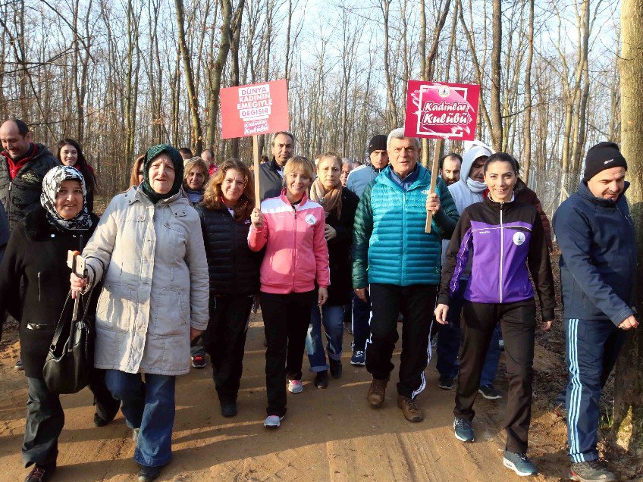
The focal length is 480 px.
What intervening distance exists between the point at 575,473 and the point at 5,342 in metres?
5.89

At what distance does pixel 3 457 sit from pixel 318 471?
2.20 meters

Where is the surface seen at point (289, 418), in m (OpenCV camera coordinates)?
(-0.27, 1.50, 4.02)

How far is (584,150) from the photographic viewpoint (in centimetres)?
2252

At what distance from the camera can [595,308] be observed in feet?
10.5

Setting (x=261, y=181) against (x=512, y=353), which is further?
(x=261, y=181)

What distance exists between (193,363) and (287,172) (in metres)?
2.40

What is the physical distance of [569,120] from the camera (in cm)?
1737

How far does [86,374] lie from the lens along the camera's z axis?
292 centimetres

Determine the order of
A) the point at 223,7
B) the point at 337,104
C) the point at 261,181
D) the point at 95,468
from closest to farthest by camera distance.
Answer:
the point at 95,468, the point at 261,181, the point at 223,7, the point at 337,104

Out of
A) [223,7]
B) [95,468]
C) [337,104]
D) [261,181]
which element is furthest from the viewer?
[337,104]

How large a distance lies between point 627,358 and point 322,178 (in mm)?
2985

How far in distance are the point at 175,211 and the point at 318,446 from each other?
2051 millimetres

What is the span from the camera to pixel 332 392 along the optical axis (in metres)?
4.54

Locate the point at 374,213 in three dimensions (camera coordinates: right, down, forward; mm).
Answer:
(456, -237, 4052)

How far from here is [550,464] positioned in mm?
3434

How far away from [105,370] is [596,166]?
12.0 ft

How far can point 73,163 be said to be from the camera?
544 cm

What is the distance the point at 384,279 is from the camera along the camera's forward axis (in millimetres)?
3919

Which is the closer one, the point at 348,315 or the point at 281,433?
the point at 281,433

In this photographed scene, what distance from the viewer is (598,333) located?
3.24m

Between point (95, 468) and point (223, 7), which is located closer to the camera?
point (95, 468)

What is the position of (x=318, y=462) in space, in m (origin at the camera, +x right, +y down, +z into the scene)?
(-0.02, 1.59, 3.41)
